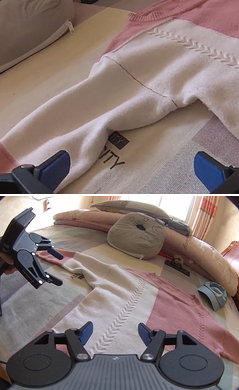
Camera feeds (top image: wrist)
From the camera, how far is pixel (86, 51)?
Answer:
The camera sees pixel (86, 51) at a depth of 14.5in.
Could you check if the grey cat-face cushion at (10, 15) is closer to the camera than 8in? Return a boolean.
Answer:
false
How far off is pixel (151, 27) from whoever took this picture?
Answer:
The distance from the camera to pixel (151, 27) is 13.8in.
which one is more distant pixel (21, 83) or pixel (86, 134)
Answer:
Of pixel (21, 83) and pixel (86, 134), the more remote from the camera is pixel (21, 83).
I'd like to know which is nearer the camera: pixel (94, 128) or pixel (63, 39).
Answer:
Depth-wise, of pixel (94, 128) and pixel (63, 39), the nearer is pixel (94, 128).
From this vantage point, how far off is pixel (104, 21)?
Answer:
In camera coordinates, pixel (104, 21) has a depth of 17.4in.
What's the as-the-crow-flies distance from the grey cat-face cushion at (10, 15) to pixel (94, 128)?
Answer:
Between the grey cat-face cushion at (10, 15) and pixel (94, 128), the distance is 13.7in.
